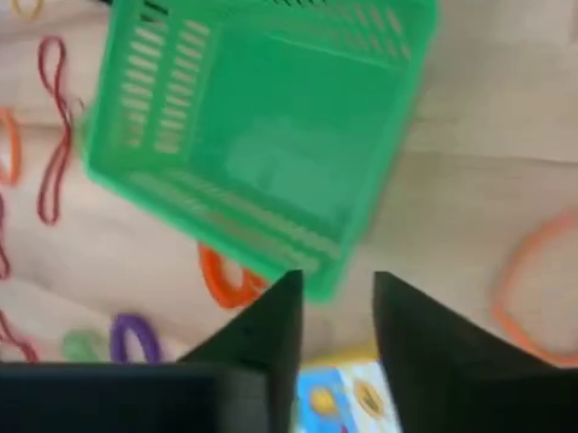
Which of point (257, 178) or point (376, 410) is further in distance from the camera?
point (257, 178)

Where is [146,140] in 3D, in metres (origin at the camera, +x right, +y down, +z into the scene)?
(-0.080, -0.043, 0.223)

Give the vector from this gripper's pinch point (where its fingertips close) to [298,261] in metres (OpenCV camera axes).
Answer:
(-0.012, 0.000, 0.056)

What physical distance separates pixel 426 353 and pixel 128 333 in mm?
269

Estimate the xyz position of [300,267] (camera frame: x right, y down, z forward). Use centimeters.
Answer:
(0.5, 2.1, 15.9)

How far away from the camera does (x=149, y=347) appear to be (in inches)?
10.73

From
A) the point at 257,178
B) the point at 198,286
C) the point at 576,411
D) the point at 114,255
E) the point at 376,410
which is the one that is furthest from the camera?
the point at 114,255

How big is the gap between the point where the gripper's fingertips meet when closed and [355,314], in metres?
0.098

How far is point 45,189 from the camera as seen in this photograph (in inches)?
12.93

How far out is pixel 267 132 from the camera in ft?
0.713

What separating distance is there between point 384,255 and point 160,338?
0.562 ft

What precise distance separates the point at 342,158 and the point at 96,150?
0.125 meters

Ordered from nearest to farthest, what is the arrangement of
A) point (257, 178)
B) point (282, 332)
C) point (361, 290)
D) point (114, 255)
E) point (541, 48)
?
point (282, 332) < point (541, 48) < point (361, 290) < point (257, 178) < point (114, 255)

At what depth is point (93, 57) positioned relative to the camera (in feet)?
0.941

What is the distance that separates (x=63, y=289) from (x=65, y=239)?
4.2 centimetres

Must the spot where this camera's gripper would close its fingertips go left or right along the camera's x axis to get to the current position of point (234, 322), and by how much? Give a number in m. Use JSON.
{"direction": "left", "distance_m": 0.026}

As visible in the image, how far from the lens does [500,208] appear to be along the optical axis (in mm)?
162

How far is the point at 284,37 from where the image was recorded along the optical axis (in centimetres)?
20.8

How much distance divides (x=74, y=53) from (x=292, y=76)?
0.625ft

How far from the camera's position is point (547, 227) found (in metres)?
0.154

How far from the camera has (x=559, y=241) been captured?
15.2cm

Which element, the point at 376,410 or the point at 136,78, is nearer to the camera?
the point at 376,410

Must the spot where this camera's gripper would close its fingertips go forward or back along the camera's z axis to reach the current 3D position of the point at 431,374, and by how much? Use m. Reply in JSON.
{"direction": "back", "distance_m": 0.042}

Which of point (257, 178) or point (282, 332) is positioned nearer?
point (282, 332)

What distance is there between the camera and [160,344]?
10.73 inches

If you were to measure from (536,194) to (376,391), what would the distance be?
0.109 metres

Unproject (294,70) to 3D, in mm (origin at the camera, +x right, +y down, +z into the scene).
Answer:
(3, -77, 207)
